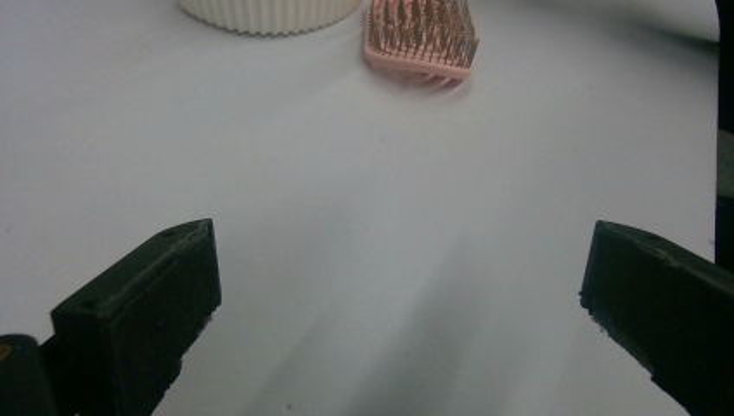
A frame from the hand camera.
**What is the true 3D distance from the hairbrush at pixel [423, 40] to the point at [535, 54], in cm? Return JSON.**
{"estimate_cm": 10.2}

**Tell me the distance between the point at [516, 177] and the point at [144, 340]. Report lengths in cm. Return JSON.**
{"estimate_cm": 18.9}

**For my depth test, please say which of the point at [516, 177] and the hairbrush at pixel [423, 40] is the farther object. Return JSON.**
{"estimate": "hairbrush at pixel [423, 40]"}

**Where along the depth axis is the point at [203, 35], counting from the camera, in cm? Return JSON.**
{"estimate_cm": 24.0}

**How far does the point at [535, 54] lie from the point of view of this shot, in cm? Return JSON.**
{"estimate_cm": 29.2}

